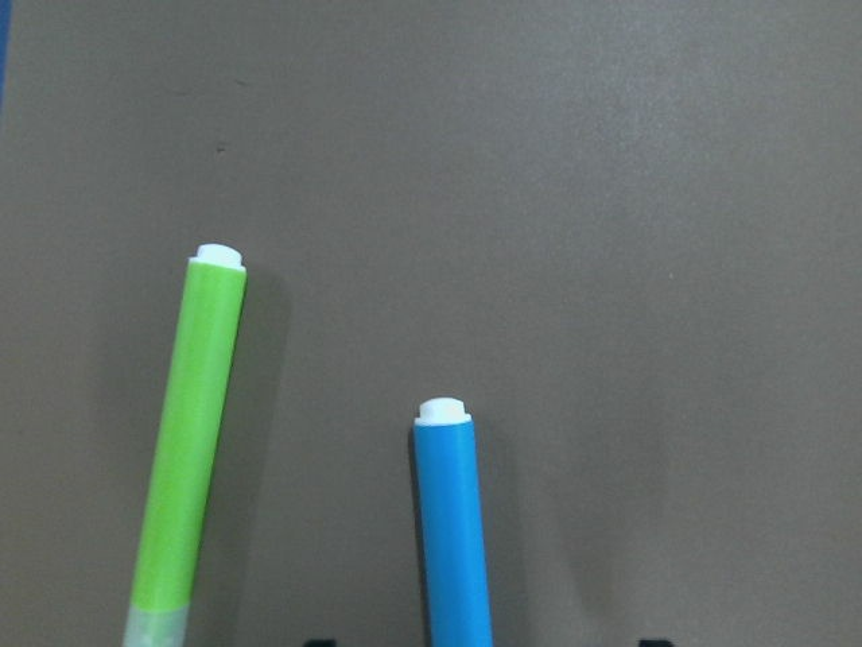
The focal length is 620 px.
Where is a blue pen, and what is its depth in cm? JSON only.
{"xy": [451, 527], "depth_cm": 15.8}
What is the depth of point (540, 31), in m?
0.18
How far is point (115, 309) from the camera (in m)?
0.18
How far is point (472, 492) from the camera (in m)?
0.16
